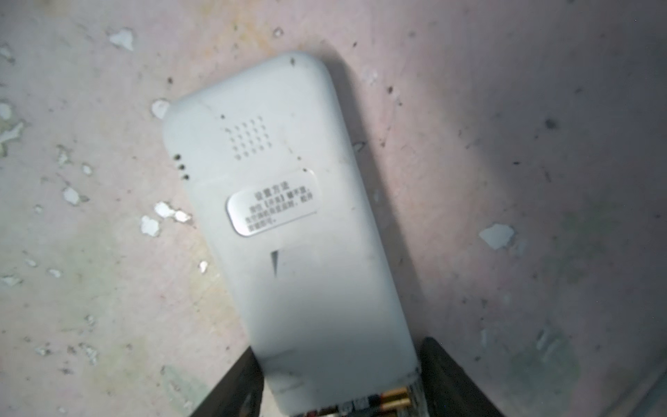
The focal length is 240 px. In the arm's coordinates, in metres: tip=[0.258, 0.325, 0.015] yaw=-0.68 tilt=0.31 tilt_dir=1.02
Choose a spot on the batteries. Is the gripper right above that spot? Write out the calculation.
Batteries: pixel (395, 399)
Where the gripper would land: (336, 353)
Gap right in the picture ≈ 0.021 m
Gap up in the picture ≈ -0.005 m
Picture right, in the arm's axes = (cos(yaw), sin(yaw)) = (cos(-0.68), sin(-0.68)) = (0.778, -0.629)
Picture up, in the arm's axes = (-sin(yaw), cos(yaw)) = (0.629, 0.778)
Move = gap right × picture right + gap up × picture up = 0.021 × (0.778, -0.629) + (-0.005) × (0.629, 0.778) = (0.013, -0.017) m
Goal = tip + move = (0.258, 0.325) + (0.013, -0.017) = (0.271, 0.308) m
Length of the move = √(0.013² + (-0.017)²) = 0.021 m
Lined up (within 0.02 m)? 0.021 ≥ 0.02, so no
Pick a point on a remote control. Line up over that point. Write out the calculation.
Remote control: pixel (288, 216)
Where the gripper would land: (336, 353)
Gap right in the picture ≈ -0.014 m
Gap up in the picture ≈ 0.053 m
Picture right, in the arm's axes = (cos(yaw), sin(yaw)) = (cos(-0.68), sin(-0.68)) = (0.778, -0.629)
Picture up, in the arm's axes = (-sin(yaw), cos(yaw)) = (0.629, 0.778)
Move = gap right × picture right + gap up × picture up = -0.014 × (0.778, -0.629) + 0.053 × (0.629, 0.778) = (0.022, 0.050) m
Goal = tip + move = (0.258, 0.325) + (0.022, 0.050) = (0.280, 0.375) m
Length of the move = √(0.022² + 0.050²) = 0.055 m
Already lined up (within 0.02 m)? 0.055 ≥ 0.02, so no
